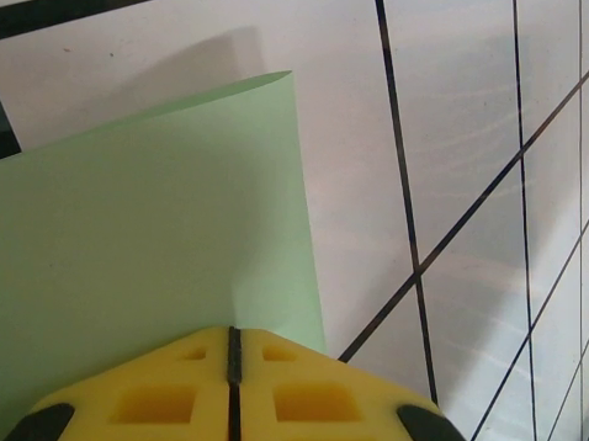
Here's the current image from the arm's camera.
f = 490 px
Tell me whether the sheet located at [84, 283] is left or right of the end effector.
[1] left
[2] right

1

